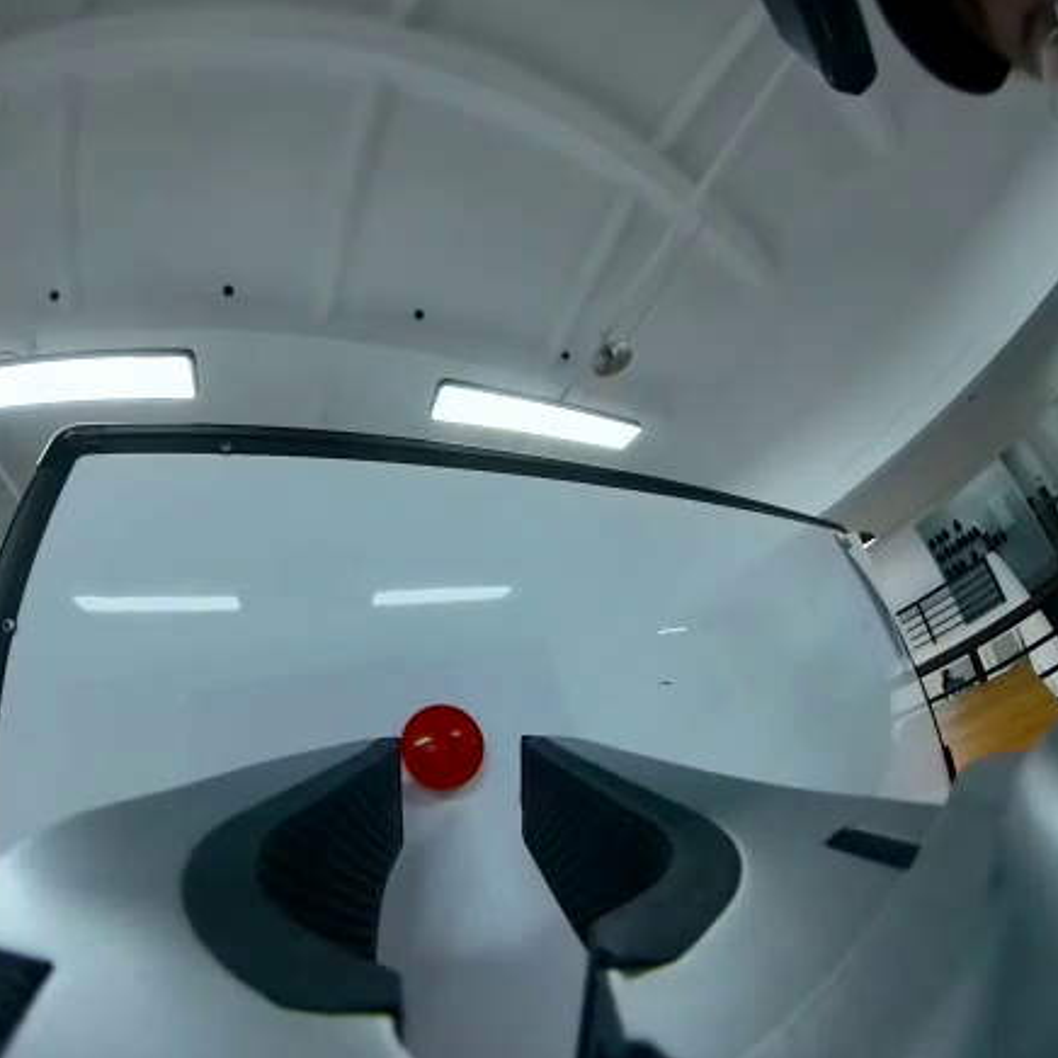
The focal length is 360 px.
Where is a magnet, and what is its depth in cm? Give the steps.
Pixel: (440, 751)
Opposite edges: (442, 704), (442, 792)
Span in pixels = 792 - 704 = 88 px
True span ≈ 3.0 cm
Depth = focal length · true span / span in pixels = 360 · 3.0 / 88 = 12.3 cm
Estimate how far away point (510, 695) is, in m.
0.150
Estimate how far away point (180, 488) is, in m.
0.141
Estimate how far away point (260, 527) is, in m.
0.148
